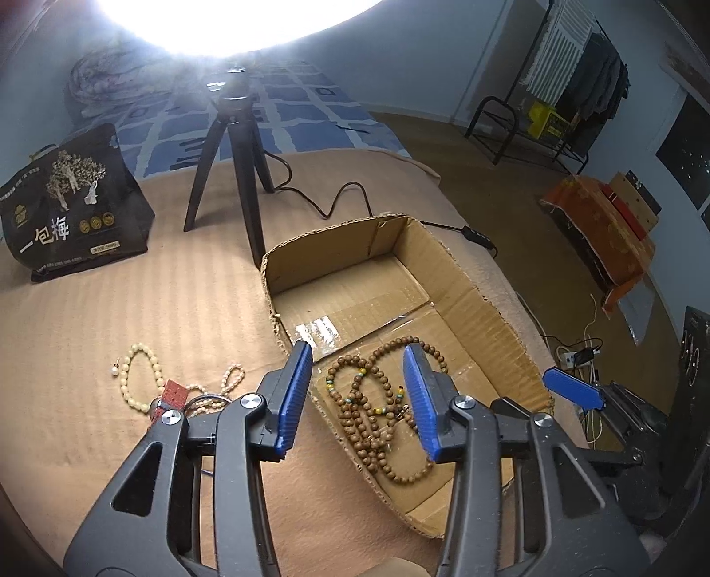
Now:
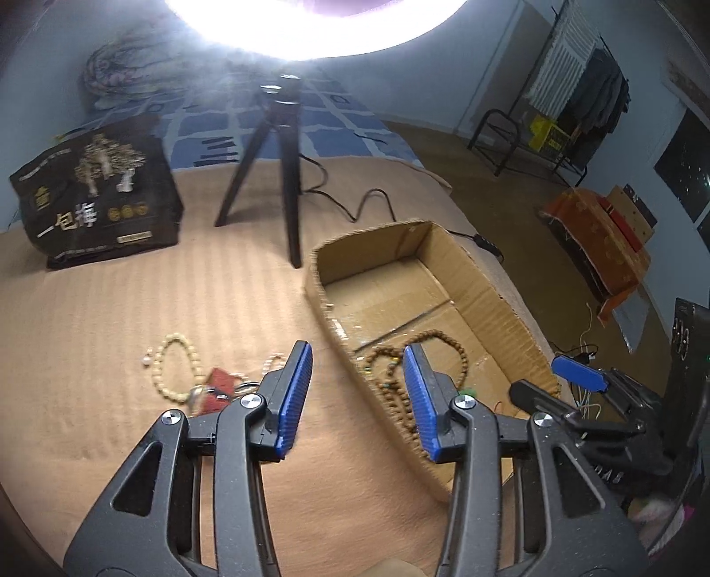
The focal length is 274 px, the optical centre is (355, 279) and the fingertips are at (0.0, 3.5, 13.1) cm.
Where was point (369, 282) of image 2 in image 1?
[337, 285]
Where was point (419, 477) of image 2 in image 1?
[384, 500]
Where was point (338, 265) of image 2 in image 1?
[301, 268]
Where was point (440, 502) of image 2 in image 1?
[407, 527]
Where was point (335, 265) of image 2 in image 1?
[297, 267]
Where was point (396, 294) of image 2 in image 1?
[367, 297]
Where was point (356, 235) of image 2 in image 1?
[314, 235]
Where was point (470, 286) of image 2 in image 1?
[451, 287]
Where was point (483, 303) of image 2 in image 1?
[465, 306]
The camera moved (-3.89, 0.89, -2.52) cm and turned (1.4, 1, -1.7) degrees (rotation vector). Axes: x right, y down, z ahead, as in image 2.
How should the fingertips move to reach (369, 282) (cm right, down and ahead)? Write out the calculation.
In image 1: (337, 285)
Lens distortion: small
Without the rotation = (337, 285) rotated by (-1.4, -1, 1.7) degrees = (332, 291)
Parallax in x = 332 - 369 = -37 px
Pixels from centre = 332 - 355 = -23 px
Depth = (focal length * move right - pixels from centre * move ahead) / parallax = (274 * (-3.89) - (-23) * (-2.52)) / (-37) = (-1065.86 - 57.96) / (-37) = -1123.82 / (-37) = 30.4 cm
Right of the camera = (x - centre x) * depth / focal length = (369 - 355) * 30.4 / 274 = 1.6 cm
Down from the camera = (y - centre y) * depth / focal length = (282 - 279) * 30.4 / 274 = 0.3 cm
Offset = (right, down, depth) - fingertips = (1.6, 0.3, 30.4) - (0.0, 3.5, 13.1) = (1.6, -3.2, 17.3) cm
Between the fingers? no
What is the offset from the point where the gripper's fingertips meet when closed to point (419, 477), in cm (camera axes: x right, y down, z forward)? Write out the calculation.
In image 1: (384, 500)
Lens distortion: too large to triangulate
Depth ≈ 18.6 cm
Right of the camera ≈ 5.5 cm
Down from the camera ≈ 17.0 cm
Offset = (right, down, depth) - fingertips = (5.5, 17.0, 18.6) - (0.0, 3.5, 13.1) = (5.5, 13.5, 5.5) cm
Between the fingers? no
